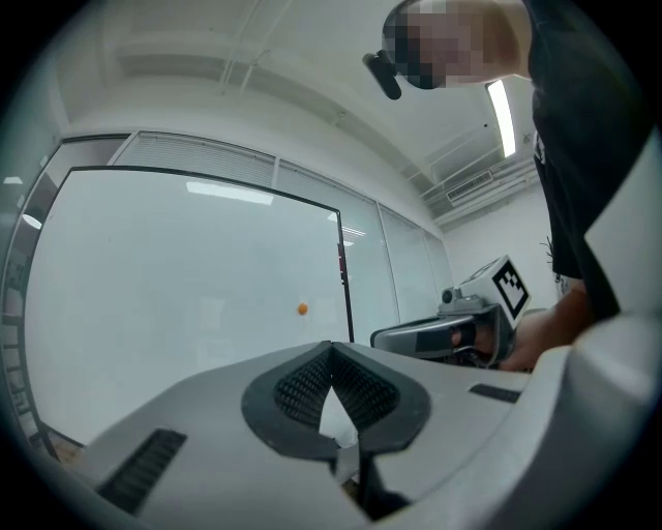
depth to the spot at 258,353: 36.7 centimetres.
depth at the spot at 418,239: 204.8 centimetres.
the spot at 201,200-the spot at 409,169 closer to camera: The spot at 201,200.
